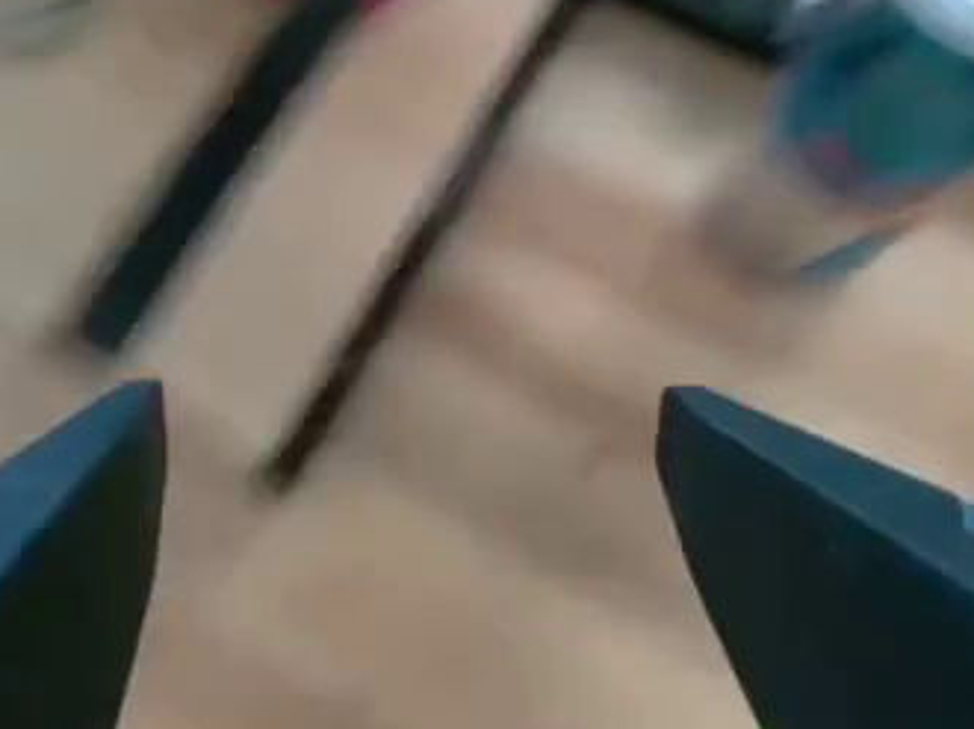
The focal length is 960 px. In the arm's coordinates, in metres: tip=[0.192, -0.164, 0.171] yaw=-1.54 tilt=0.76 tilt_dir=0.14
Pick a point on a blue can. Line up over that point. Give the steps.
Blue can: pixel (945, 51)
Where the gripper would land: (448, 565)
Error right in the image ≈ 0.101 m
Error up in the image ≈ 0.085 m
Image right, in the arm's axes = (cos(yaw), sin(yaw)) = (cos(-1.54), sin(-1.54)) = (0.031, -1.000)
Image up, in the arm's axes = (-sin(yaw), cos(yaw)) = (1.000, 0.031)
Move = error right * image right + error up * image up = 0.101 * (0.031, -1.000) + 0.085 * (1.000, 0.031) = (0.088, -0.098) m
New position = tip + move = (0.192, -0.164) + (0.088, -0.098) = (0.280, -0.262) m
Length of the move = sqrt(0.088^2 + (-0.098)^2) = 0.132 m
Lined up to begin with (within 0.02 m)? 0.132 >= 0.02, so no
